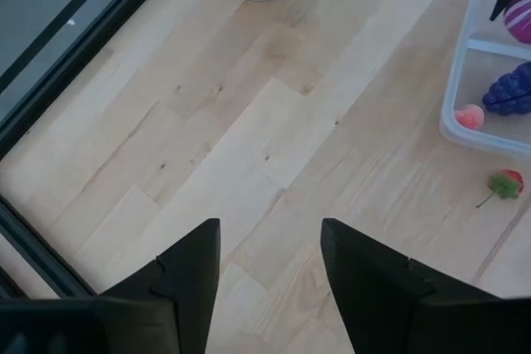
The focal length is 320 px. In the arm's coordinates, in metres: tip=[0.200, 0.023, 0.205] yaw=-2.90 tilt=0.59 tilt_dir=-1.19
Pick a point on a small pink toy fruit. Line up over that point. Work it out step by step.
Small pink toy fruit: at (470, 116)
Spot straight below the gripper: (275, 249)
Gap right in the picture ≈ 0.188 m
Gap up in the picture ≈ 0.122 m
Picture right, in the arm's axes = (cos(yaw), sin(yaw)) = (cos(-2.90), sin(-2.90)) = (-0.971, -0.239)
Picture up, in the arm's axes = (-sin(yaw), cos(yaw)) = (0.239, -0.971)
Move = gap right × picture right + gap up × picture up = 0.188 × (-0.971, -0.239) + 0.122 × (0.239, -0.971) = (-0.153, -0.163) m
Goal = tip + move = (0.200, 0.023) + (-0.153, -0.163) = (0.047, -0.140) m
Distance to move = √((-0.153)² + (-0.163)²) = 0.224 m
Lined up already (within 0.02 m)? 0.224 ≥ 0.02, so no
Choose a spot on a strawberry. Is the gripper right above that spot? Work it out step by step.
Strawberry: at (507, 180)
Spot straight below the gripper: (275, 249)
Gap right in the picture ≈ 0.215 m
Gap up in the picture ≈ 0.060 m
Picture right, in the arm's axes = (cos(yaw), sin(yaw)) = (cos(-2.90), sin(-2.90)) = (-0.971, -0.239)
Picture up, in the arm's axes = (-sin(yaw), cos(yaw)) = (0.239, -0.971)
Move = gap right × picture right + gap up × picture up = 0.215 × (-0.971, -0.239) + 0.060 × (0.239, -0.971) = (-0.194, -0.110) m
Goal = tip + move = (0.200, 0.023) + (-0.194, -0.110) = (0.006, -0.087) m
Distance to move = √((-0.194)² + (-0.110)²) = 0.223 m
Lined up (within 0.02 m)? 0.223 ≥ 0.02, so no
